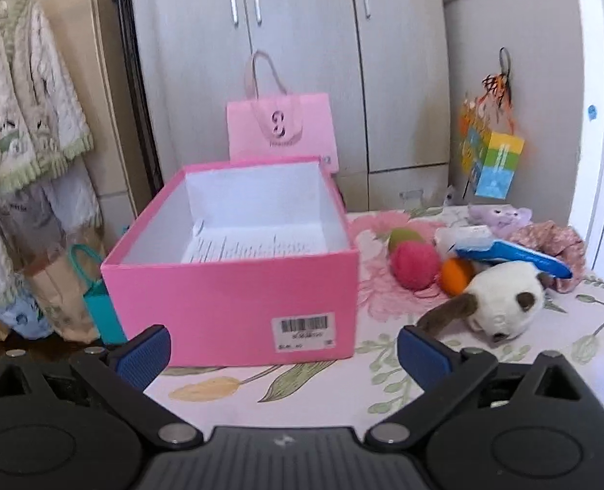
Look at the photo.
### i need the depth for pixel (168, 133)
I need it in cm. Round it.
approximately 107 centimeters

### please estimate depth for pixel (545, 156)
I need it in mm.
approximately 755 millimeters

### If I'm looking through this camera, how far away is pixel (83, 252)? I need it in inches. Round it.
approximately 42 inches

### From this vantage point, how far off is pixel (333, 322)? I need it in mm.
approximately 284 millimeters

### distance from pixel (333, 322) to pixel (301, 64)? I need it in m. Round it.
approximately 1.00 meters

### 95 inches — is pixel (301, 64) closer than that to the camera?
yes

